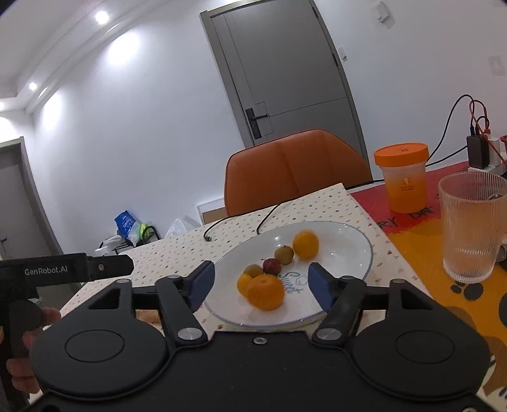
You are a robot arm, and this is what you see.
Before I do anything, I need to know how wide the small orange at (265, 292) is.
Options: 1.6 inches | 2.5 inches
1.6 inches
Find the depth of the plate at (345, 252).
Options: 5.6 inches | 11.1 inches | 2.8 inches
11.1 inches
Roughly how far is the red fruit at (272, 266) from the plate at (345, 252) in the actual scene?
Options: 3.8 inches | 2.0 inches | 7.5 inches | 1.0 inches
3.8 inches
